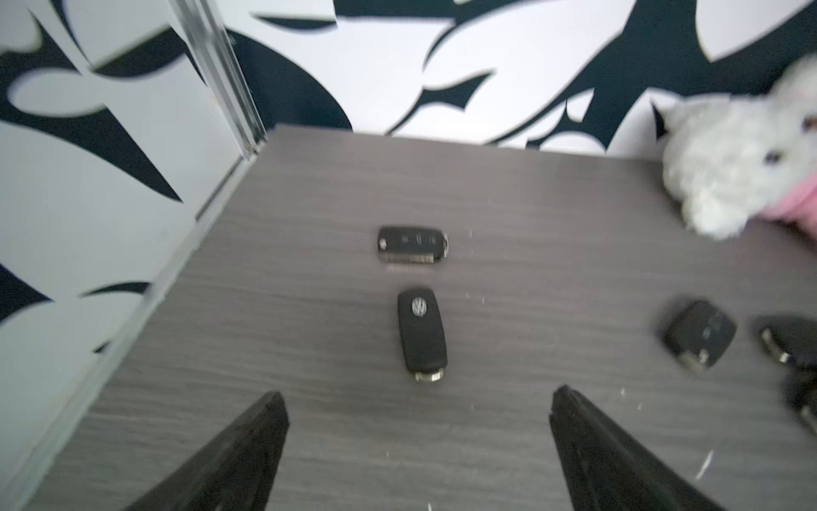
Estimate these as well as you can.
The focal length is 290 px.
In the photo, the black plastic car key fob seen at <702, 328> is found to the right of the gripper.
Depth-wise, along the approach, the black plastic car key fob seen at <702, 328> lies in front of the fingers by 11.9 cm.
